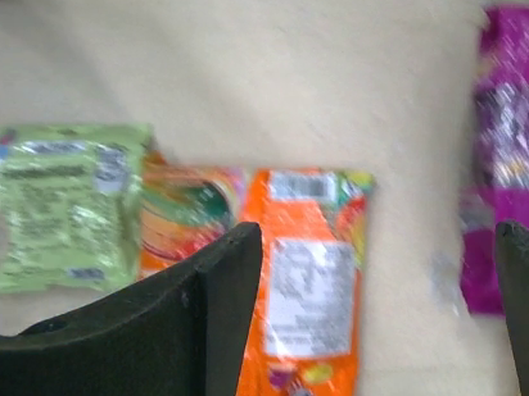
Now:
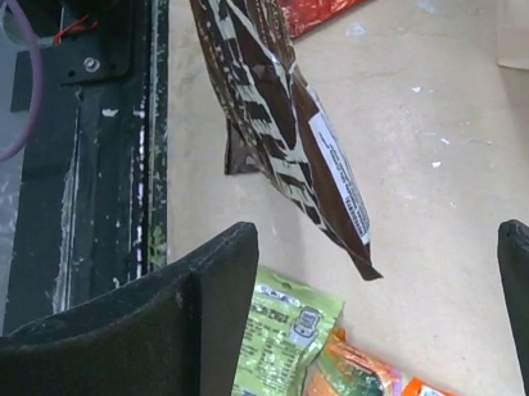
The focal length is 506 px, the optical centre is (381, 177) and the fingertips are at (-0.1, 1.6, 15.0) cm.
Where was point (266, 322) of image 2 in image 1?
[58, 183]
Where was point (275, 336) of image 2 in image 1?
[77, 194]
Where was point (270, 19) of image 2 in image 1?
out of view
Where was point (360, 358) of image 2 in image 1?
[186, 173]
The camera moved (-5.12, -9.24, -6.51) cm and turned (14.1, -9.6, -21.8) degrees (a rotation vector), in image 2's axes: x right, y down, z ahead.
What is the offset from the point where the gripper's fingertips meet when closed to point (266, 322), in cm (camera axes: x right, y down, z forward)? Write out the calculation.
In image 1: (58, 183)
Lens distortion: small
Without the rotation = (58, 183) rotated by (-14.1, 9.6, 21.8) degrees = (160, 204)
Shift in y = 204 - 322 = -118 px
Pixels from centre = 204 - 177 = 27 px
Depth = (focal length × move down - pixels from centre × move ahead) / shift = (506 × (-9.24) - 27 × (-6.51)) / (-118) = (-4675.44 - (-175.77)) / (-118) = -4499.67 / (-118) = 38.1 cm
Right of the camera = (x - centre x) × depth / focal length = (266 - 381) × 38.1 / 506 = -8.7 cm
Down from the camera = (y - centre y) × depth / focal length = (322 - 177) × 38.1 / 506 = 10.9 cm
From the fingertips = (right, down, depth) - fingertips = (-8.7, 10.9, 38.1) - (-0.1, 1.6, 15.0) = (-8.6, 9.3, 23.1) cm
Would the fingertips close on that exact spot? no
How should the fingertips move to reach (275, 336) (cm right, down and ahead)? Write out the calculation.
In image 1: (77, 194)
Lens distortion: small
Without the rotation = (77, 194) rotated by (-14.1, 9.6, 21.8) degrees = (170, 220)
Shift in y = 220 - 336 = -116 px
Pixels from centre = 220 - 177 = 43 px
Depth = (focal length × move down - pixels from centre × move ahead) / shift = (506 × (-9.24) - 43 × (-6.51)) / (-116) = (-4675.44 - (-279.93)) / (-116) = -4395.51 / (-116) = 37.9 cm
Right of the camera = (x - centre x) × depth / focal length = (275 - 381) × 37.9 / 506 = -7.9 cm
Down from the camera = (y - centre y) × depth / focal length = (336 - 177) × 37.9 / 506 = 11.9 cm
From the fingertips = (right, down, depth) - fingertips = (-7.9, 11.9, 37.9) - (-0.1, 1.6, 15.0) = (-7.8, 10.3, 22.9) cm
Would the fingertips close on that exact spot? no
